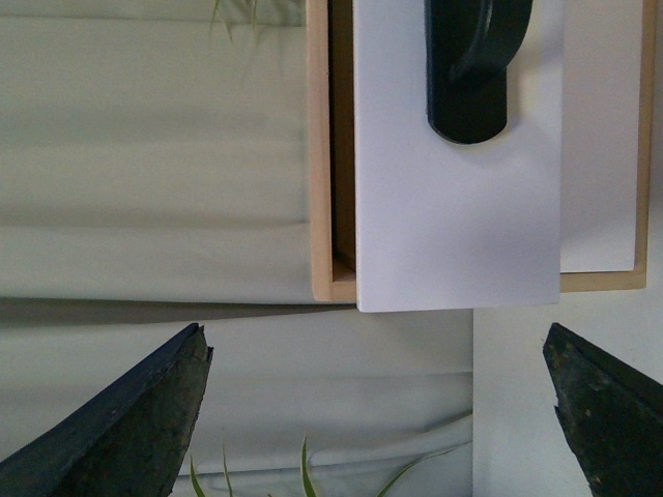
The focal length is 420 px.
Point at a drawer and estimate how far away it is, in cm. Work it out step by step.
Location: (456, 207)
Edges: (355, 155), (560, 155)
Apparent span = 560 − 355 = 205 px
Real span ≈ 7.5 cm
Distance = focal length × real span / apparent span = 420 × 7.5 / 205 = 15.4 cm
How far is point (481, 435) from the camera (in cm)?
50.6
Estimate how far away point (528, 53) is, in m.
0.146
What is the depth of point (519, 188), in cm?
15.0
